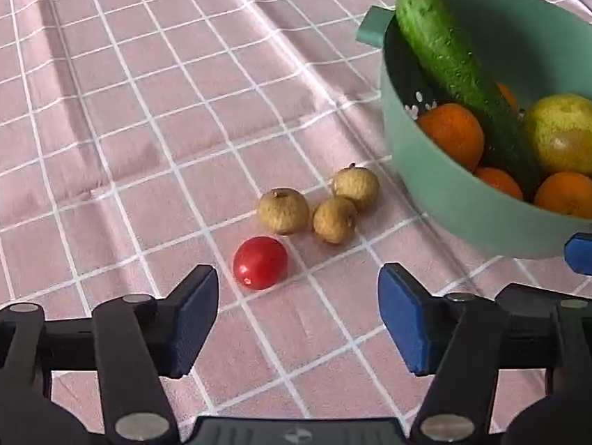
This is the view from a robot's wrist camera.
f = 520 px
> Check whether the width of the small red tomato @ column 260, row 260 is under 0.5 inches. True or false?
False
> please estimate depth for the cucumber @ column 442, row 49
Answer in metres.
0.272 metres
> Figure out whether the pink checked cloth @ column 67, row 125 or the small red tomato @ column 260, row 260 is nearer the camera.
The small red tomato
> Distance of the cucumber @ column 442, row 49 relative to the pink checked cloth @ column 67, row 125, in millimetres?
238 millimetres
